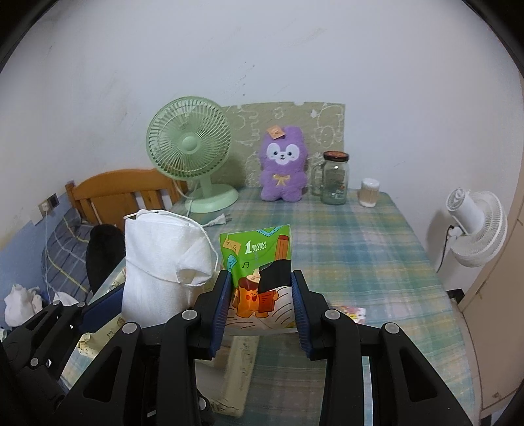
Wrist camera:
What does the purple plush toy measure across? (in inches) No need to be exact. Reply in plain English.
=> Maybe 5 inches.
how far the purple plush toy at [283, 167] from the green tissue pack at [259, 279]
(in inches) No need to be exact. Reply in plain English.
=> ~18 inches
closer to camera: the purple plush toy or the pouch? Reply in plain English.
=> The pouch is the nearer one.
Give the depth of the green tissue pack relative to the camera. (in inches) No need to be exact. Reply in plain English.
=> Maybe 5 inches.
